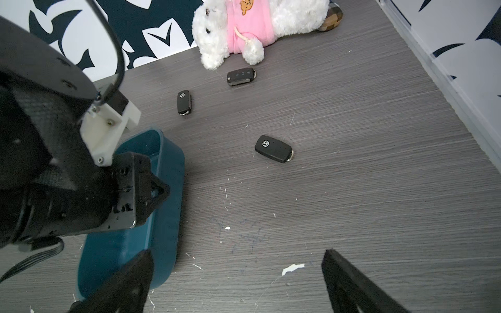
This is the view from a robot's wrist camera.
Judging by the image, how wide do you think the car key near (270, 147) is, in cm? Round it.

About 3 cm

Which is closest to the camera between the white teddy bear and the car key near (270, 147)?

The car key

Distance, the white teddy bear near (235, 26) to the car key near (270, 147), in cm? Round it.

About 28 cm

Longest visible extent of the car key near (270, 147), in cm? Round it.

About 7 cm

